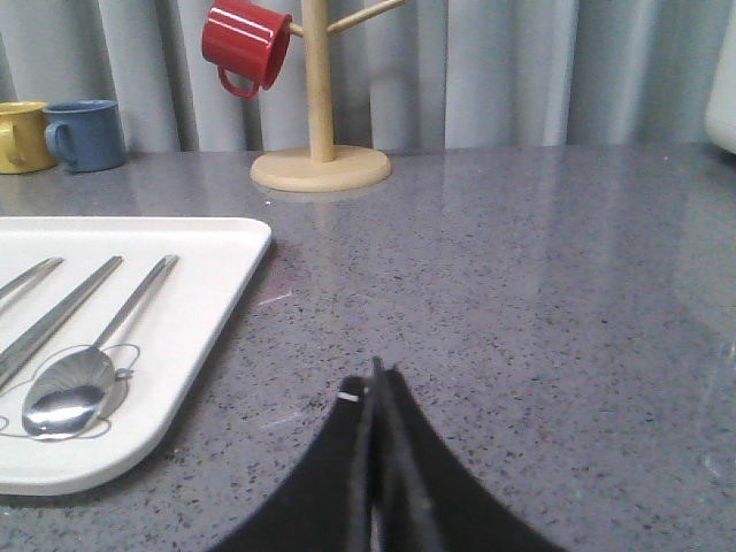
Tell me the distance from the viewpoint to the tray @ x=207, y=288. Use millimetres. Maybe 356mm.
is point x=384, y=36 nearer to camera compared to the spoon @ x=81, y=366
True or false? false
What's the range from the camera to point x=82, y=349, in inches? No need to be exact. Roughly 12in from the viewpoint.
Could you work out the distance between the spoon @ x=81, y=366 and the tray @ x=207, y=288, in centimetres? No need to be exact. Just about 10cm.
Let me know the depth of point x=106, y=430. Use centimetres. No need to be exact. It's 24cm away.
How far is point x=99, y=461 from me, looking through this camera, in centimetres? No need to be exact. Looks like 21cm.
